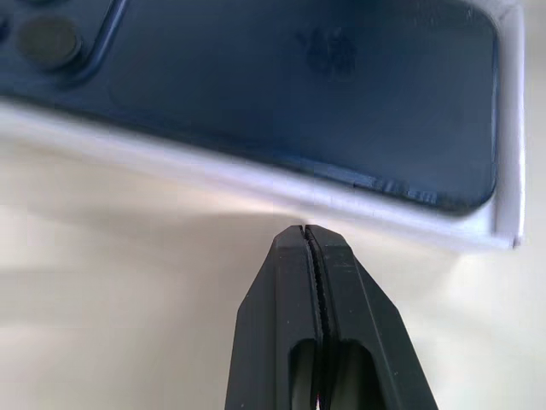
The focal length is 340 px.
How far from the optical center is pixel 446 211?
0.094 metres

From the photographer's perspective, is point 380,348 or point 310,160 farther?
point 310,160

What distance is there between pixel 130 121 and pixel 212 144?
2.3 centimetres

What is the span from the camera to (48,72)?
3.56 inches

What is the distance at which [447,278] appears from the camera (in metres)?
0.110

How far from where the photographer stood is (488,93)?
11.0 cm

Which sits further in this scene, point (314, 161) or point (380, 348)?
point (314, 161)

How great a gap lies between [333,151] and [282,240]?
0.031 meters

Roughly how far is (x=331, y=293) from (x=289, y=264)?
11 mm

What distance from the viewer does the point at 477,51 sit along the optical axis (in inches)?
4.35

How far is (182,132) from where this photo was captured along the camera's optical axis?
92 millimetres

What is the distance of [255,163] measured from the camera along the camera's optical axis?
0.305ft

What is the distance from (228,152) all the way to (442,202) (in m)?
0.061

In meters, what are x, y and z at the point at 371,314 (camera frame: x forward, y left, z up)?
(0.062, -0.018, -0.020)

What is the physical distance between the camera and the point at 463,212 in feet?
0.312

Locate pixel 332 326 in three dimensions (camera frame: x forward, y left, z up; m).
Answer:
(0.059, -0.010, -0.021)

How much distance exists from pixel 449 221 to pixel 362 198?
2.6 cm

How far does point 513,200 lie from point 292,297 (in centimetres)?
7.9

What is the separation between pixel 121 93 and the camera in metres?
0.092

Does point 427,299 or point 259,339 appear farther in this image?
point 427,299

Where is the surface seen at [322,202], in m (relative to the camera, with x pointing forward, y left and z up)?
(0.094, -0.014, 0.001)
